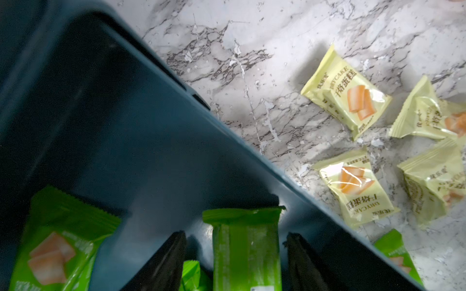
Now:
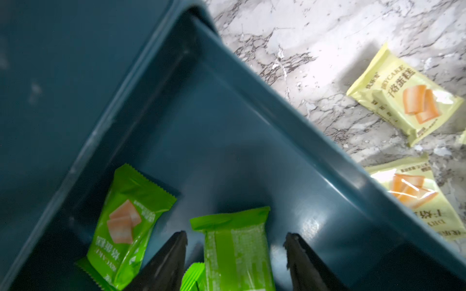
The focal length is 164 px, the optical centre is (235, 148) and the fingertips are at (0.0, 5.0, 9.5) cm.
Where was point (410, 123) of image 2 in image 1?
[353, 120]
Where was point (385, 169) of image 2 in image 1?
[334, 163]
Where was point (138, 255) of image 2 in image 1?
[79, 289]
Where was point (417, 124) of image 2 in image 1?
[359, 120]
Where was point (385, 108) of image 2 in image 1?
[333, 107]
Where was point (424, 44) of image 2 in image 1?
[363, 46]
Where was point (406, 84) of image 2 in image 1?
[349, 84]
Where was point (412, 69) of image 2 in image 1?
[354, 70]
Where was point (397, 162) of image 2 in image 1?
[344, 155]
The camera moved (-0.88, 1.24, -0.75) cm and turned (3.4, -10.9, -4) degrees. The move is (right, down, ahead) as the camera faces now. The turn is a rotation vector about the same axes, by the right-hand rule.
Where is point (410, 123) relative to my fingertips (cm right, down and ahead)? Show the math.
Match in image 1: (353, 120)
Lens distortion: small
With the camera's turn undone = (353, 120) rotated by (-3.4, 10.9, 4) degrees = (409, 137)
Shift in y = 137 - 123 = 14 px
Pixels from centre = 137 - 148 = -11 px
Depth = (focal length * move down - pixels from centre * move ahead) / shift = (164 * 1.24 - (-11) * (-0.75)) / 14 = (203.36 - 8.25) / 14 = 195.11 / 14 = 13.9 cm
Right of the camera ~ 15.0 cm
Down from the camera ~ -2.0 cm
Offset = (right, down, depth) - fingertips = (15.0, -2.0, 13.9) - (0.0, 5.0, 9.5) = (15.0, -7.0, 4.4) cm
Between the fingers? no
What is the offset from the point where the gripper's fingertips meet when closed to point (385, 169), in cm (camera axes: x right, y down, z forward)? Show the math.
Match in image 1: (334, 163)
Lens distortion: small
With the camera's turn undone = (334, 163) rotated by (-3.4, 10.9, 4) degrees = (382, 185)
Shift in y = 185 - 169 = 16 px
Pixels from centre = 185 - 148 = 37 px
Depth = (focal length * move down - pixels from centre * move ahead) / shift = (164 * 1.24 - 37 * (-0.75)) / 16 = (203.36 - (-27.75)) / 16 = 231.11 / 16 = 14.4 cm
Right of the camera = (x - centre x) * depth / focal length = (385 - 235) * 14.4 / 164 = 13.2 cm
Down from the camera = (y - centre y) * depth / focal length = (169 - 148) * 14.4 / 164 = 1.8 cm
Offset = (right, down, depth) - fingertips = (13.2, 1.8, 14.4) - (0.0, 5.0, 9.5) = (13.2, -3.2, 4.9) cm
Between the fingers? no
